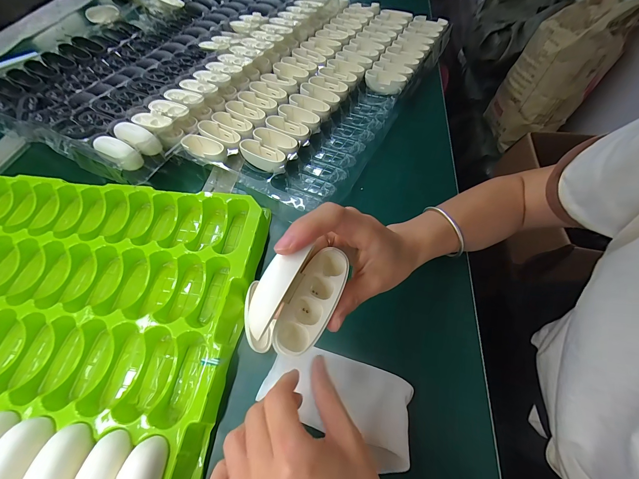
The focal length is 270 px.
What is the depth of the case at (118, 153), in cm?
33.8
